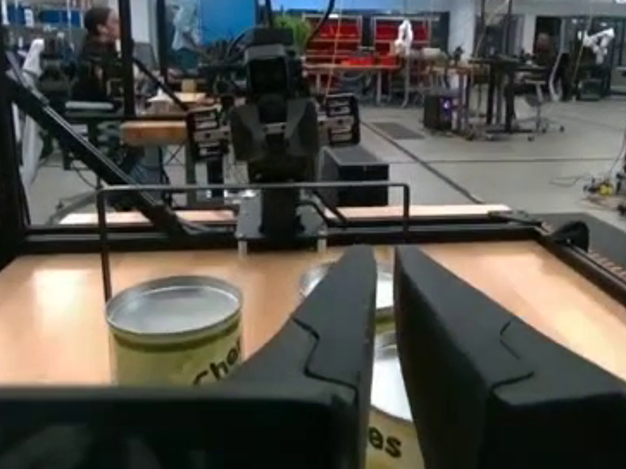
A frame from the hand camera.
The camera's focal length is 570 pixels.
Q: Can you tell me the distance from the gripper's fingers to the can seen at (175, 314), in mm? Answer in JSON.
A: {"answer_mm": 208}
